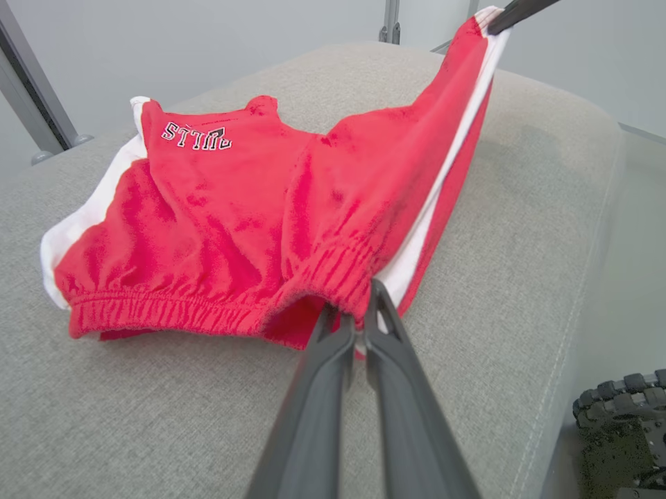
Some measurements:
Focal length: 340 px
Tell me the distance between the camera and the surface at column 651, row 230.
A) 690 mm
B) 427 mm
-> A
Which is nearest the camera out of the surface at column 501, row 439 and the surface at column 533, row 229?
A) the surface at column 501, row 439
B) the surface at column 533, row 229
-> A
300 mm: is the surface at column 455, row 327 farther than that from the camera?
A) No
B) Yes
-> A
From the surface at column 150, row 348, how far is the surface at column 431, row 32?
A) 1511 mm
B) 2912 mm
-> A
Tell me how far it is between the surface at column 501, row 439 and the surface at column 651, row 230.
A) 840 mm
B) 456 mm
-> A
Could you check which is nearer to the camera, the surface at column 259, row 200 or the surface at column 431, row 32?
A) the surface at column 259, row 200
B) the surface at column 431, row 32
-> A
